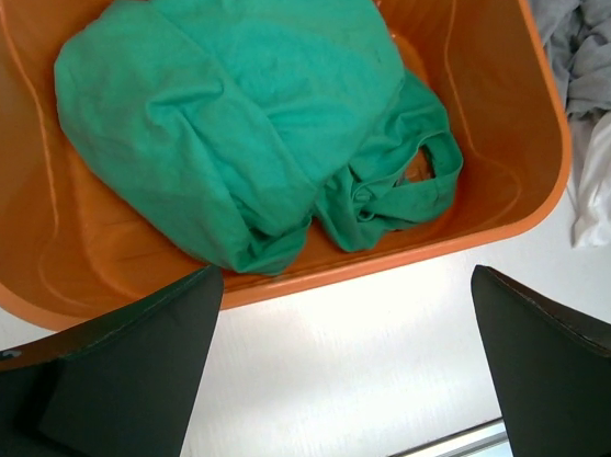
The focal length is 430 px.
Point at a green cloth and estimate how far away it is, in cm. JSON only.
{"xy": [244, 102], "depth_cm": 32.4}
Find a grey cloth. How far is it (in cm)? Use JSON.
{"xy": [587, 25], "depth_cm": 51.3}
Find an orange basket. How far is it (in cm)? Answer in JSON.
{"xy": [78, 255], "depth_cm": 33.4}
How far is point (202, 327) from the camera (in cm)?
13.1
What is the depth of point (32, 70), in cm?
32.3
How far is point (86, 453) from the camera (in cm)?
7.5
